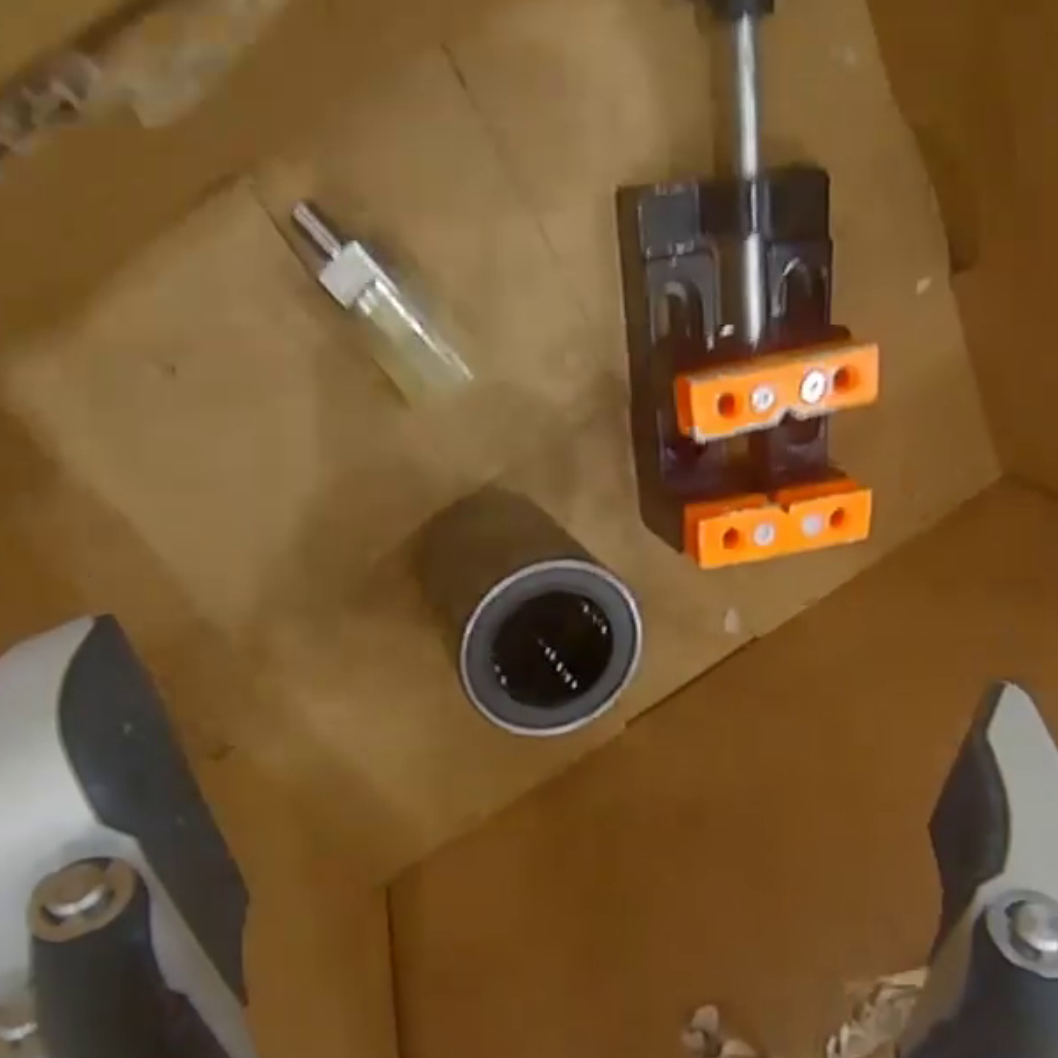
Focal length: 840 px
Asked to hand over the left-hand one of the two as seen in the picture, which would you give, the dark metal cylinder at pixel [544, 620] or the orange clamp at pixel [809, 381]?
the dark metal cylinder
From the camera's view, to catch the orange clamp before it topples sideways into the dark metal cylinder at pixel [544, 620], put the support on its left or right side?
left
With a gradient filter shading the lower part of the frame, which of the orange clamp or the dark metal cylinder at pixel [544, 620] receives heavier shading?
the dark metal cylinder
